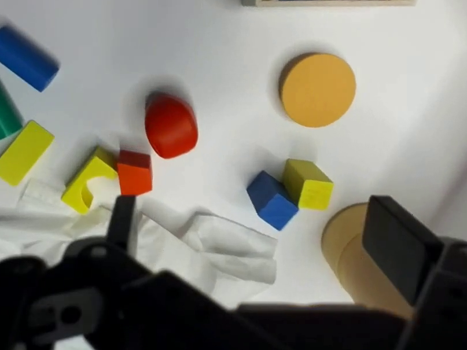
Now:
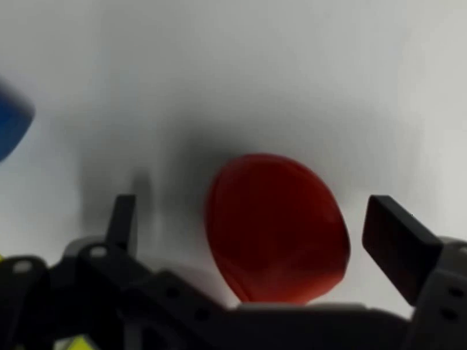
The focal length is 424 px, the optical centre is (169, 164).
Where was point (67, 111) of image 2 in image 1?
[76, 65]
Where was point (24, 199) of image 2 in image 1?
[56, 105]
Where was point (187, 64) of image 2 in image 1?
[133, 46]
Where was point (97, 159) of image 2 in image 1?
[90, 88]
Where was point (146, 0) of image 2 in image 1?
[114, 14]
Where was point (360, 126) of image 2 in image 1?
[209, 80]
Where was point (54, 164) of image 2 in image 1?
[70, 90]
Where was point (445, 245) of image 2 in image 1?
on the gripper
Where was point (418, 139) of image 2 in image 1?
[232, 86]
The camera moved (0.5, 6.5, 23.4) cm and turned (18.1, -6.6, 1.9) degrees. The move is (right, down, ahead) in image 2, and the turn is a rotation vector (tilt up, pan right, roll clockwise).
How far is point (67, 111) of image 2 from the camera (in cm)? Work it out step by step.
Same point in image 1: (76, 65)
Lens distortion: small
Without the rotation = (76, 65) rotated by (-18.1, 6.6, -1.9) degrees = (127, 204)
Shift in y = 204 − 111 = 93 px
Pixels from centre = 204 − 164 = 40 px
Depth = (focal length × move down − pixels from centre × move ahead) ÷ shift = (424 × 6.5 − 40 × 23.4) ÷ 93 = (2756 − 936) ÷ 93 = 1820 ÷ 93 = 19.6 cm
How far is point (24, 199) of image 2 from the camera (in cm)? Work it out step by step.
Same point in image 1: (56, 105)
Lens distortion: small
Without the rotation = (56, 105) rotated by (-18.1, 6.6, -1.9) degrees = (107, 243)
Shift in x = 107 − 24 = 83 px
Pixels from centre = 107 − 169 = -62 px
Depth = (focal length × move right − pixels from centre × move ahead) ÷ shift = (424 × 0.5 − (-62) × 23.4) ÷ 83 = (212 − (-1450.8)) ÷ 83 = 1662.8 ÷ 83 = 20.0 cm
